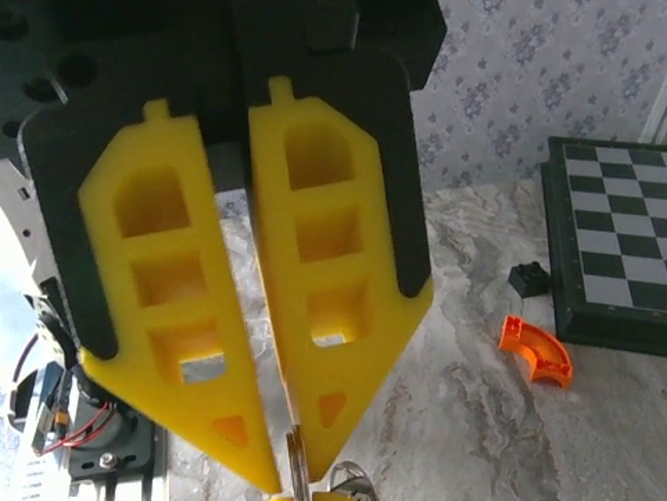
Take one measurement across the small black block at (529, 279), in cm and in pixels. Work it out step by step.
Real span: about 3.8 cm
Endpoints: (511, 283), (548, 276)
Span in pixels = sqrt((548 - 511)^2 + (283 - 276)^2) = 38 px
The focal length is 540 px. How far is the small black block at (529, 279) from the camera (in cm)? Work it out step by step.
Depth = focal length * real span / span in pixels = 540 * 3.8 / 38 = 54.0 cm
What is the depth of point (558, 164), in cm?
70.0
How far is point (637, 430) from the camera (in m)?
0.46
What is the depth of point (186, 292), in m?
0.09
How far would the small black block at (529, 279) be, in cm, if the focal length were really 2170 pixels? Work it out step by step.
Depth = focal length * real span / span in pixels = 2170 * 3.8 / 38 = 217.0 cm
